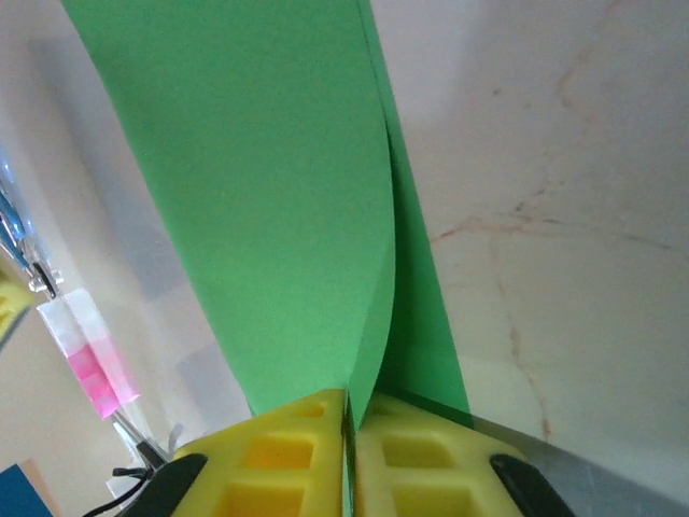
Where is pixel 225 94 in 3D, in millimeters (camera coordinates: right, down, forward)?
(-24, -34, 87)

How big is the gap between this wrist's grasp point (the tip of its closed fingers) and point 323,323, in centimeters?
2.0

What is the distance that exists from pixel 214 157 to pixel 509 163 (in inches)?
2.84

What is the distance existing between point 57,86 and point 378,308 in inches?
6.40

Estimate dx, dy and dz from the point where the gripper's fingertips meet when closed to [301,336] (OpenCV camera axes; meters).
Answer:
(-0.012, -0.014, 0.013)

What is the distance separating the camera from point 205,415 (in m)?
0.226

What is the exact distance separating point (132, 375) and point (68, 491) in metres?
0.463

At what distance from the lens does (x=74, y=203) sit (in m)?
0.227

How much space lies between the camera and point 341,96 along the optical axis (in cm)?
6.6

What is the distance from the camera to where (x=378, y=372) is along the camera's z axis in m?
0.083

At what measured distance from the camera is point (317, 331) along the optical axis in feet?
0.328

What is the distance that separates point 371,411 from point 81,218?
21.8 centimetres

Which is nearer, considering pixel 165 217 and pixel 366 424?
pixel 366 424

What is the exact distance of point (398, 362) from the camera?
85 mm

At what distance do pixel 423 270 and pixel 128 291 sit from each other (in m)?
0.203

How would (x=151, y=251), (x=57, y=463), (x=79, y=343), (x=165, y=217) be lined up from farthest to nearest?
(x=57, y=463), (x=79, y=343), (x=151, y=251), (x=165, y=217)

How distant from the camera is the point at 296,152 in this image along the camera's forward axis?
0.079m

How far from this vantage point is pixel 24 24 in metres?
0.158

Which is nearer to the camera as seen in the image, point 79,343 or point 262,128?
point 262,128

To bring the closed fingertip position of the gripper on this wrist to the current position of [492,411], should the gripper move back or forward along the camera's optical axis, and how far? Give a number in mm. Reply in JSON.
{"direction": "back", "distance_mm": 21}

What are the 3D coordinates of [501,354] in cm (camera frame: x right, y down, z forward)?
(2.5, 1.5, 6.6)

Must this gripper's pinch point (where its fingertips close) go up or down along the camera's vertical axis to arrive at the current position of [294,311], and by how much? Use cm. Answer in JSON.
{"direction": "up", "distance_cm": 2.1}

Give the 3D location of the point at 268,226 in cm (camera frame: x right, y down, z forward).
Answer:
(-1.7, -0.7, 9.7)

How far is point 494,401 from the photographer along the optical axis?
0.235 feet

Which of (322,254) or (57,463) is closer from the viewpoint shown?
(322,254)

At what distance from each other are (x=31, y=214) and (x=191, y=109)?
34.3cm

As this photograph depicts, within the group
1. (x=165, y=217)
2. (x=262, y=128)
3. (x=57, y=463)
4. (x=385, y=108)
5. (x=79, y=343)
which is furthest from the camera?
(x=57, y=463)
